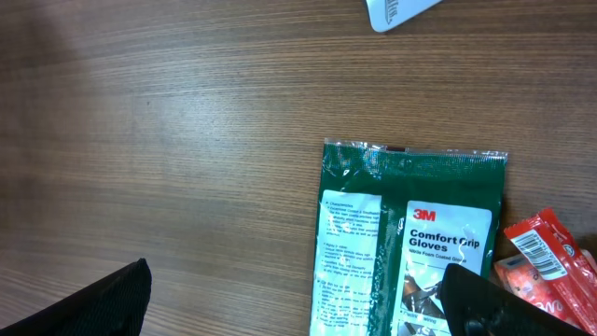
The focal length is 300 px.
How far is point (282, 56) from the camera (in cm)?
27.7
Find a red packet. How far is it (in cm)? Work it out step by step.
Location: (532, 236)
Edges: (548, 283), (573, 263)
Span in the image = √((573 - 548)² + (283 - 263)²) = 32 px
Real span ≈ 2.0 cm
Depth = focal length × real span / span in the image = 300 × 2.0 / 32 = 18.8 cm
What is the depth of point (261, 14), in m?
0.280
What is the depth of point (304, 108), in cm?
27.3
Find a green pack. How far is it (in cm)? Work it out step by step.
Location: (409, 208)
Edges: (317, 236), (492, 249)
Span in the image = √((492 - 317)² + (249 - 236)²) = 175 px
Real span ≈ 13.5 cm
Depth = focal length × real span / span in the image = 300 × 13.5 / 175 = 23.1 cm
